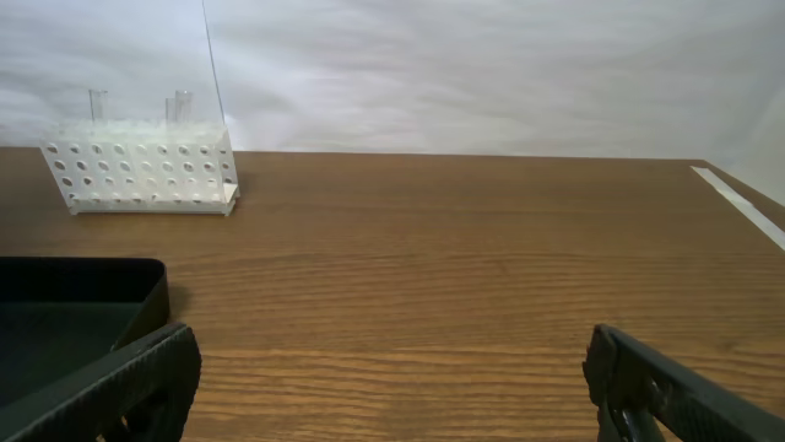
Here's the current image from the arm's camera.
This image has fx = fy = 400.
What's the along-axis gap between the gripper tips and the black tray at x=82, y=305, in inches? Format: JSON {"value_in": 7.2}
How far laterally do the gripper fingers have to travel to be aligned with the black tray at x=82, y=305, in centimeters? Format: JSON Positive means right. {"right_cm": -26.1}
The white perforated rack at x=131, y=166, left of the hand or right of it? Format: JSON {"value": "left"}
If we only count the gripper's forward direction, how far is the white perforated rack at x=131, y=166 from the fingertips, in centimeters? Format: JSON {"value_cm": 32.9}
